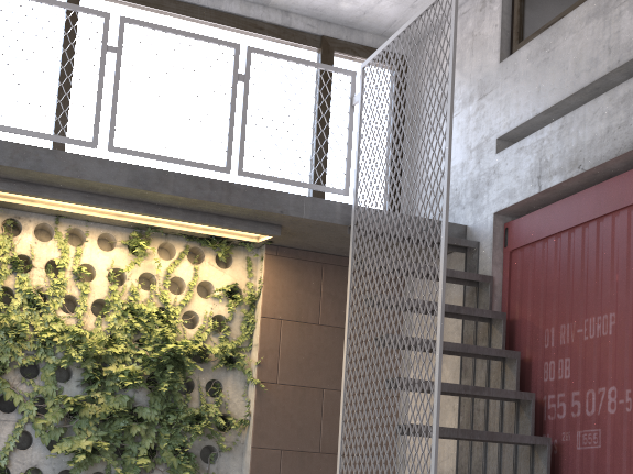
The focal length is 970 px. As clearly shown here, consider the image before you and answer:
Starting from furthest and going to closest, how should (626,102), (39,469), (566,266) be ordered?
(39,469) > (566,266) > (626,102)

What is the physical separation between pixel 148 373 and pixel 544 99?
338 centimetres

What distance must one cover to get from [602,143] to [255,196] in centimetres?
229

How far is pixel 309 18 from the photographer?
8370 millimetres

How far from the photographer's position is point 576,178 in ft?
20.4

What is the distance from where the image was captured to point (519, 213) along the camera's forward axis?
698cm

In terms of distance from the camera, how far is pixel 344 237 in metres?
7.24

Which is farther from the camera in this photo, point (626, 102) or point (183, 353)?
point (183, 353)

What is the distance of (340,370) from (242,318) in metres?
0.87

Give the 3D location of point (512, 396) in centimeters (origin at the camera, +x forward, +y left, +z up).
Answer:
(607, -125, -101)

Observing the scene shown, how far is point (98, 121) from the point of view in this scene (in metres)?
6.43

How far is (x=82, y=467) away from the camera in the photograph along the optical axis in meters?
6.75

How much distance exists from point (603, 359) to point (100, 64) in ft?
12.2

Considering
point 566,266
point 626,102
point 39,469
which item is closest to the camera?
point 626,102

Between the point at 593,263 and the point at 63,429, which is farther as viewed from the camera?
the point at 63,429

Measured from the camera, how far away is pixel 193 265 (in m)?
7.49

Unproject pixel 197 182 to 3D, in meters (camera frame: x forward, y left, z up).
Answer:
(6.59, 0.80, 0.36)

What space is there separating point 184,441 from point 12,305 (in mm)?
1574

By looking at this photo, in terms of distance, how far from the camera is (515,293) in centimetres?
676

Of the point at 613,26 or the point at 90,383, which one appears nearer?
the point at 613,26

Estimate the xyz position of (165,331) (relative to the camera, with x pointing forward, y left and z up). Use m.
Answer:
(7.17, 1.13, -0.71)

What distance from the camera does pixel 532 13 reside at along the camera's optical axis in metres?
7.19

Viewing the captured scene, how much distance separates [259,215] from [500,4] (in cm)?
242
